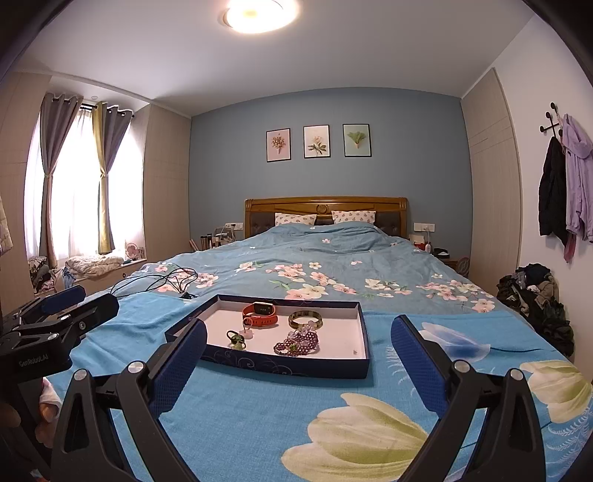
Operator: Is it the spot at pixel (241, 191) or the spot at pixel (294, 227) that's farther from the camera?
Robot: The spot at pixel (241, 191).
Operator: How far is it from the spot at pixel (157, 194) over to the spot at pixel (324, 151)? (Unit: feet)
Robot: 6.6 ft.
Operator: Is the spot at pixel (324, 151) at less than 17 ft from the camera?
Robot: Yep.
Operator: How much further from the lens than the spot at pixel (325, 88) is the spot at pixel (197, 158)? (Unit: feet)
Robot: 1.9 ft.
